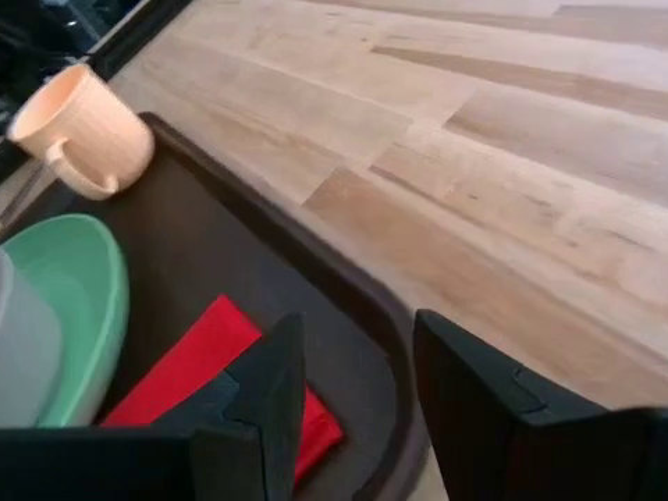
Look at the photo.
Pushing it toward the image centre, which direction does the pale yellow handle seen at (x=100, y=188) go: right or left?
Right.
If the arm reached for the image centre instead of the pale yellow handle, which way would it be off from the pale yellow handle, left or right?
Right.
